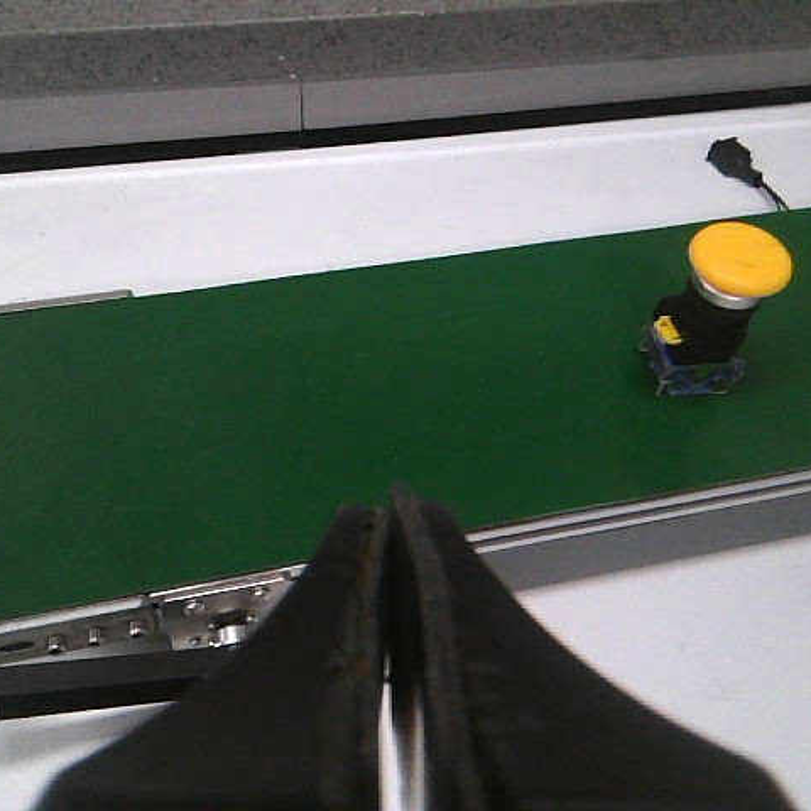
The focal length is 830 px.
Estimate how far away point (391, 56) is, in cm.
52.4
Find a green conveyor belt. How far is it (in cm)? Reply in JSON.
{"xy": [156, 440], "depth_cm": 34.4}
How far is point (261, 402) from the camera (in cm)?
35.7
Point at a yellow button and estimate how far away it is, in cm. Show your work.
Pixel: (742, 261)
Edges: (690, 259), (789, 259)
Apparent size = 789 − 690 = 99 px
True size ≈ 3.7 cm
Depth = focal length × true size / apparent size = 830 × 3.7 / 99 = 31.0 cm
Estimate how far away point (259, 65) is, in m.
0.512
